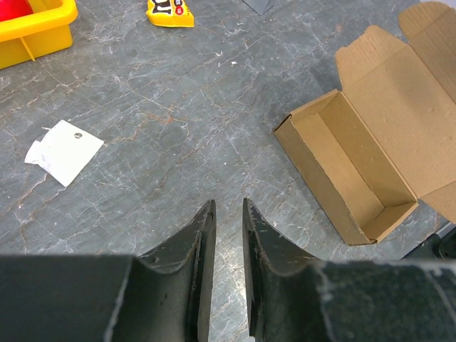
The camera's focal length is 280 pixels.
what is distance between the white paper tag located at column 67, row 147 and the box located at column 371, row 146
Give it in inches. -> Roughly 14.7 inches.
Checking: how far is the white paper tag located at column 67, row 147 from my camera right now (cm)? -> 29.7 centimetres or so.
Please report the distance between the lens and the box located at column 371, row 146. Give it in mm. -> 374 millimetres or so.
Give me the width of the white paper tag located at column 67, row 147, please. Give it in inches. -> 1.9 inches or so.
